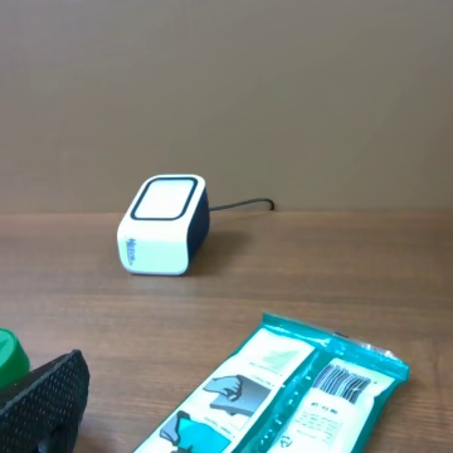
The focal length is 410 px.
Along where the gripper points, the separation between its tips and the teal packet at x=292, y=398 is 14.2 cm.
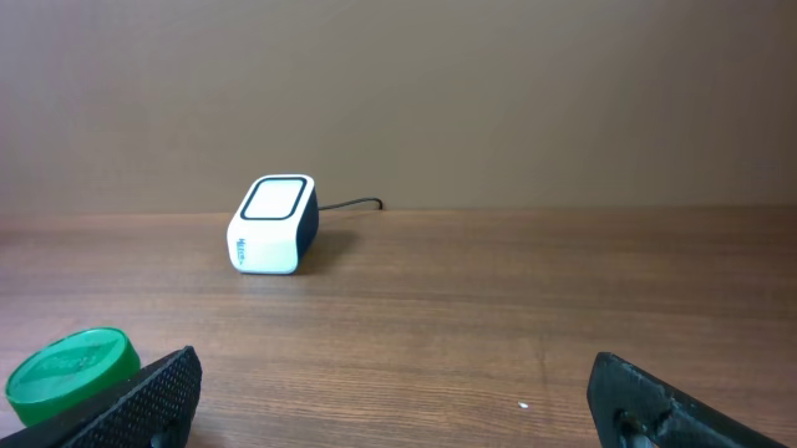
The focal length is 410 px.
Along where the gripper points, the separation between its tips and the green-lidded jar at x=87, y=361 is 12.0 cm.
